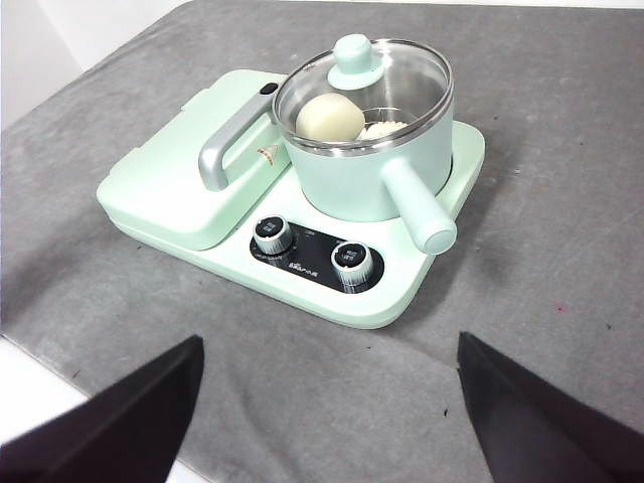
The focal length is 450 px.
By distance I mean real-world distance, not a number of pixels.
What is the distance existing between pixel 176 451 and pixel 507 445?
0.075 metres

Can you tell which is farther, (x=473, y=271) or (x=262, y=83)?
(x=262, y=83)

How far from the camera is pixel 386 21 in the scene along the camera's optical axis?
786 mm

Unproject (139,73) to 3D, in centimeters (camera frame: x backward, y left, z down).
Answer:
(-85.1, 35.5, -31.0)

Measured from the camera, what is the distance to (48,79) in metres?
1.300

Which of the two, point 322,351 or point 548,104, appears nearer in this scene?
point 322,351

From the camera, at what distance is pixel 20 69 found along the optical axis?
122.6 centimetres

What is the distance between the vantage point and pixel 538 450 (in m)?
0.083

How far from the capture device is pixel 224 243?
435 mm

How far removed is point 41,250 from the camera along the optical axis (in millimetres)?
576

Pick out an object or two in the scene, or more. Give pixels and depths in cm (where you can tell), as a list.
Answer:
- smooth bun [329, 118]: 42.0 cm
- glass lid [362, 85]
- ridged bun [383, 129]

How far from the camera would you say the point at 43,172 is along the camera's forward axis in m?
0.696

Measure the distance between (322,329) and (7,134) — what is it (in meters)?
0.737

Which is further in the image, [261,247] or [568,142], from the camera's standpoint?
[568,142]

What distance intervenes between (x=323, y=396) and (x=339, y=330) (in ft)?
0.202

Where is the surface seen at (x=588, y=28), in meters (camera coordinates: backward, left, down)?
(-0.644, -0.366, -0.300)

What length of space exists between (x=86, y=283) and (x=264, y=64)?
1.513 ft

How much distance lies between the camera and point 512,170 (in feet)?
1.633
